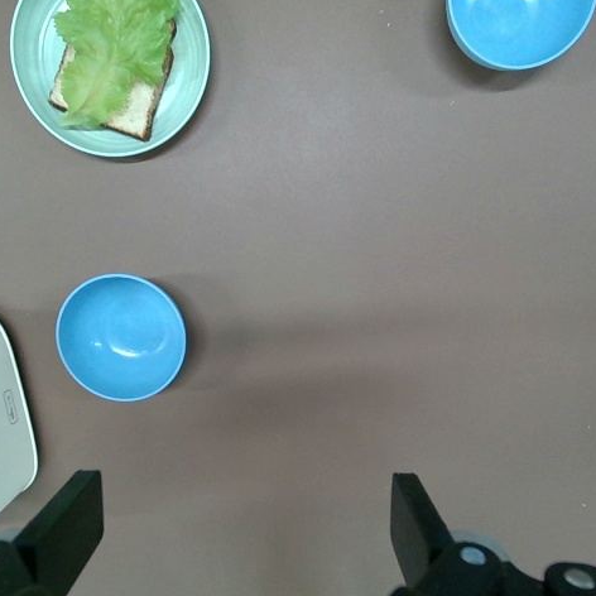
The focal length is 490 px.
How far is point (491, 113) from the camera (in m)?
0.50
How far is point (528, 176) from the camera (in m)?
0.51
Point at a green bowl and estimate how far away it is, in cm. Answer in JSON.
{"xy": [37, 46], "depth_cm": 48.4}
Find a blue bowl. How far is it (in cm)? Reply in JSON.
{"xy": [120, 333], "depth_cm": 54.4}
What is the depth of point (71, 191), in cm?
52.3
